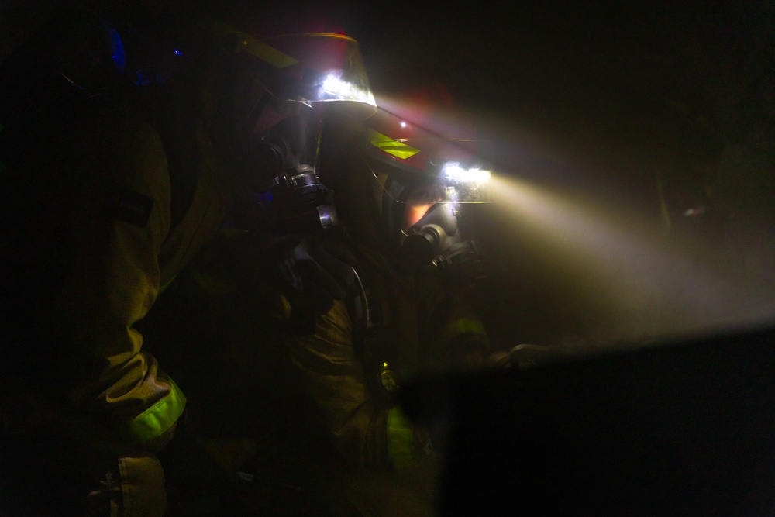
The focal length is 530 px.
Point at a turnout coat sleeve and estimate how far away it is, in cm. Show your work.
Position in the image: (117, 281)
Edges: (115, 121), (126, 437)
Apparent size = √((126 − 115)² + (437 − 121)²) = 316 px
Physical size ≈ 56.9 cm
Depth = focal length × physical size / apparent size = 530 × 56.9 / 316 = 95.4 cm
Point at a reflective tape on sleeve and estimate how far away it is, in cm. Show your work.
Position in the image: (158, 416)
Edges: (133, 439), (182, 394)
Apparent size = √((182 − 133)² + (439 − 394)²) = 67 px
Physical size ≈ 12.3 cm
Depth = focal length × physical size / apparent size = 530 × 12.3 / 67 = 97.3 cm
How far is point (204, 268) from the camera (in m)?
1.155
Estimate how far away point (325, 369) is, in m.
1.317
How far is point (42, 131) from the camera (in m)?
0.979
